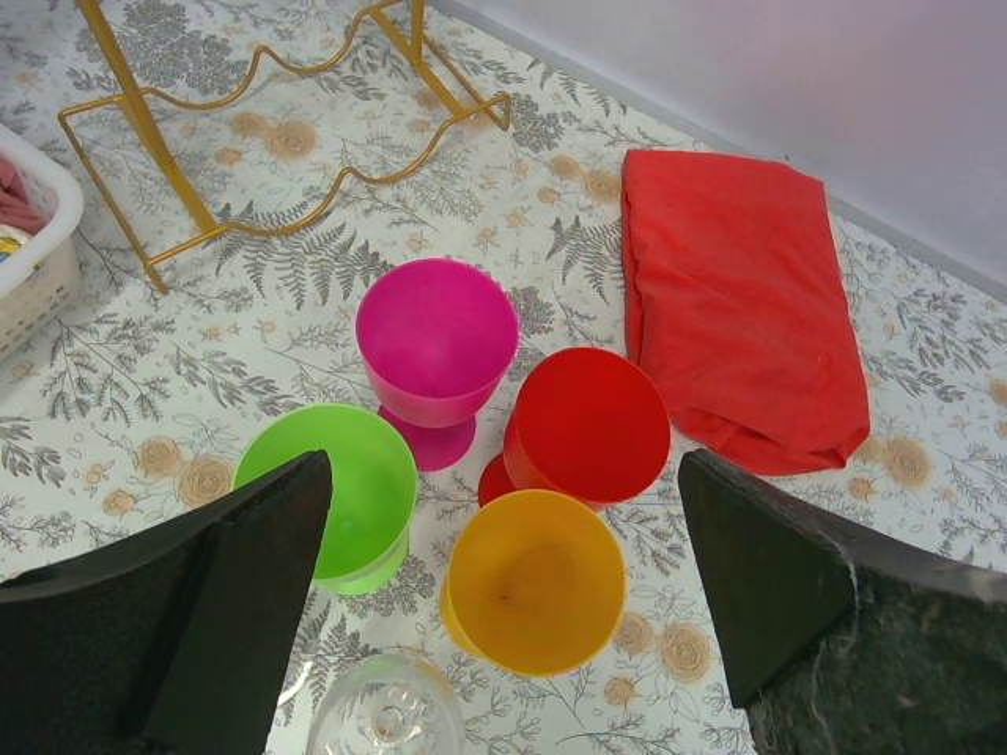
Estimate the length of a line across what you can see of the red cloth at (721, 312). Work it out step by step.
Real size ~ 19.9 cm
Endpoints: (627, 316), (847, 307)
Size in the image = sqrt((847 - 627)**2 + (316 - 307)**2) = 220 px
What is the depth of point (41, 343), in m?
0.45
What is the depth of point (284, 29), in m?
0.60
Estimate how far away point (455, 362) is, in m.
0.39
